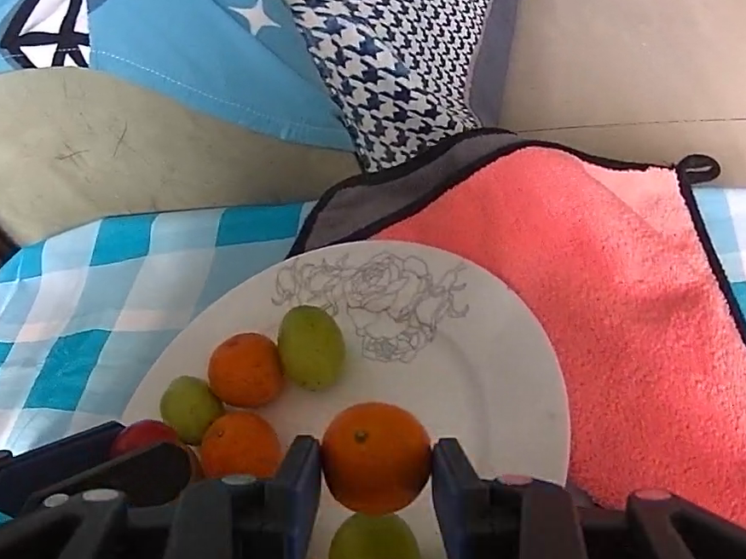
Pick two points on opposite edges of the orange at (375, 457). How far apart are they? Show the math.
Real span ≈ 2.5 cm
Opposite edges: (375, 402), (375, 514)
Span in pixels = 514 − 402 = 112 px
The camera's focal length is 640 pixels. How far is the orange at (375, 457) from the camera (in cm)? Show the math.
Distance from the camera = focal length × real span ÷ span in pixels = 640 × 2.5 ÷ 112 = 14.3 cm
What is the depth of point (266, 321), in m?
0.294
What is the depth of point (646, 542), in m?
0.074
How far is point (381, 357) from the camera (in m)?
0.263
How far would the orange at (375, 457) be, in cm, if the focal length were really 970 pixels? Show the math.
Distance from the camera = focal length × real span ÷ span in pixels = 970 × 2.5 ÷ 112 = 21.7 cm
